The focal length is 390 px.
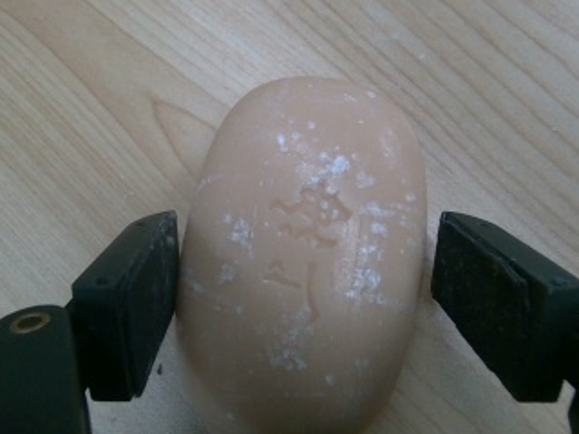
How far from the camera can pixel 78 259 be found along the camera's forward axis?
0.114 metres

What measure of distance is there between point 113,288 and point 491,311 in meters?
0.068

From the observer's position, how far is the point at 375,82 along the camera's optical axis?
0.118 metres

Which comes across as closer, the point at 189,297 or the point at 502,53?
the point at 189,297

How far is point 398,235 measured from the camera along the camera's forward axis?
7.6 centimetres

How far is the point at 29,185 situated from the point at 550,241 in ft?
0.502

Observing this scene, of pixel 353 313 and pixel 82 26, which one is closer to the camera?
pixel 353 313

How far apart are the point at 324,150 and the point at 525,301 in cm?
4.4

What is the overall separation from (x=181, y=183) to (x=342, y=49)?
6.3cm

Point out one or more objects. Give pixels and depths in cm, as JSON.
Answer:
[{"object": "light wooden table", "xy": [11, 116], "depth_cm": 12.0}]

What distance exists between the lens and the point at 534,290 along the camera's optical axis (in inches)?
2.57

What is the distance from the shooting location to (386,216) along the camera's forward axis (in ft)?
0.249

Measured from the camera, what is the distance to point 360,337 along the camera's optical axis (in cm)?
7.2

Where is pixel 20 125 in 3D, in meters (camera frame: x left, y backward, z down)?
(0.084, -0.120, -0.029)

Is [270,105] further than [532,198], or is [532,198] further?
[532,198]

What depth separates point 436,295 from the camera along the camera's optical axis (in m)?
0.095

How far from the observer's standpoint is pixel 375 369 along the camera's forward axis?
74 millimetres

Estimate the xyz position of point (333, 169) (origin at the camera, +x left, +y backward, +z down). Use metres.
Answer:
(-0.008, -0.076, -0.009)
